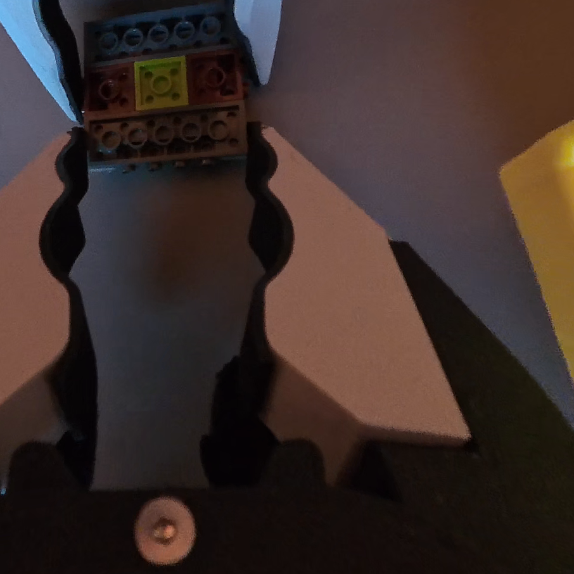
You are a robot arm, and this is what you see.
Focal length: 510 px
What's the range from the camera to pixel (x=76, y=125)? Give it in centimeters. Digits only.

15.0

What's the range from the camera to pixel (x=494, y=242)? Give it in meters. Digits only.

0.154

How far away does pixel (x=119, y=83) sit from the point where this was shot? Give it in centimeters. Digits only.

13.8

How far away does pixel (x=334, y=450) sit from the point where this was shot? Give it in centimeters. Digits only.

7.4

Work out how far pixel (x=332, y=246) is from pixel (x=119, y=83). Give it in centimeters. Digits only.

8.8

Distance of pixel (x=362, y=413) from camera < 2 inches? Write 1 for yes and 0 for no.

0

